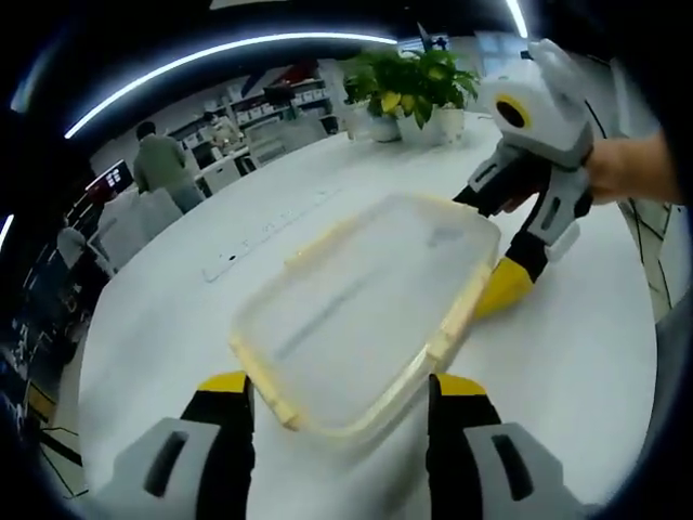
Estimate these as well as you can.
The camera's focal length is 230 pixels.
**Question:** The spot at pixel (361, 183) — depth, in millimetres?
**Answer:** roughly 416mm

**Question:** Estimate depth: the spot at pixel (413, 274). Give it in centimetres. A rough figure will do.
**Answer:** roughly 19cm

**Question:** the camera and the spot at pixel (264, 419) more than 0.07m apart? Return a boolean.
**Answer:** true

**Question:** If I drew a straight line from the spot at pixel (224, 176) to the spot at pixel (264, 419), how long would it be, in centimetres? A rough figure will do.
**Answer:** roughly 282cm

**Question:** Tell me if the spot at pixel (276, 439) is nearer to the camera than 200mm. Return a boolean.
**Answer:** true

